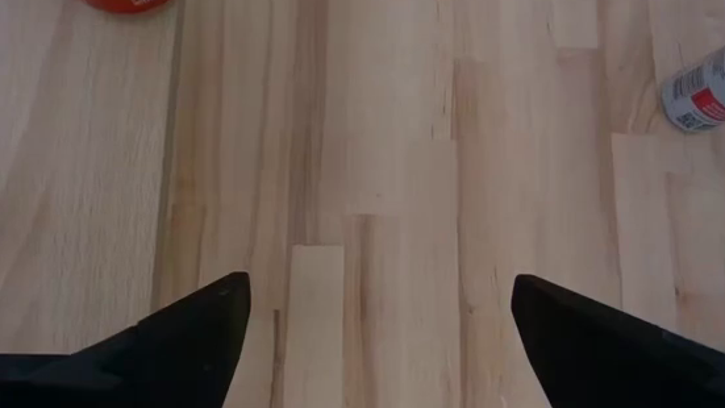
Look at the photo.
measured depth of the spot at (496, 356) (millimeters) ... 337
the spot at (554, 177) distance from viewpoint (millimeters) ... 370
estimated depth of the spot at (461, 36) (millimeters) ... 386
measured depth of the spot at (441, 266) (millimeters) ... 346
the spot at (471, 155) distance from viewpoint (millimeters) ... 366
